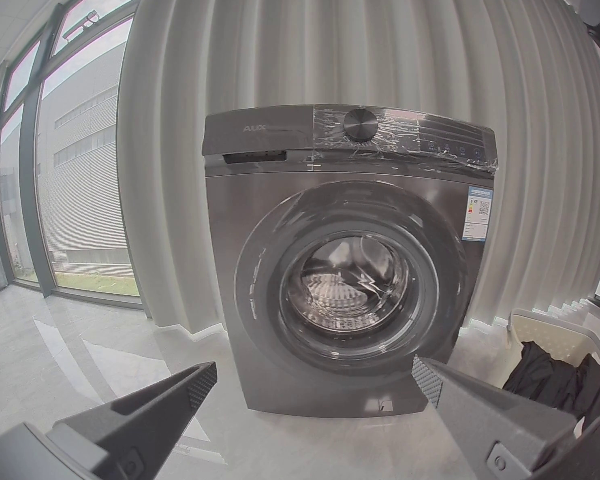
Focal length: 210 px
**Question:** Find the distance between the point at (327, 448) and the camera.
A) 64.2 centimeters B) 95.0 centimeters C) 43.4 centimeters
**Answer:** C

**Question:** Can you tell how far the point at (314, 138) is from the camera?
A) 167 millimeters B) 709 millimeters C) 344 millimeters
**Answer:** C

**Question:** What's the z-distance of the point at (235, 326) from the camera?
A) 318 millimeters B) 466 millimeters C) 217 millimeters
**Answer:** B

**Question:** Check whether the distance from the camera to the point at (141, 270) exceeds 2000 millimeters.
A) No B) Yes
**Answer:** A

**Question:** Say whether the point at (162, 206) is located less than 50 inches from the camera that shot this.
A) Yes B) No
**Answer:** A

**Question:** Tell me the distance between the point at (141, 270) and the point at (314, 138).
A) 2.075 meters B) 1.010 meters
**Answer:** B

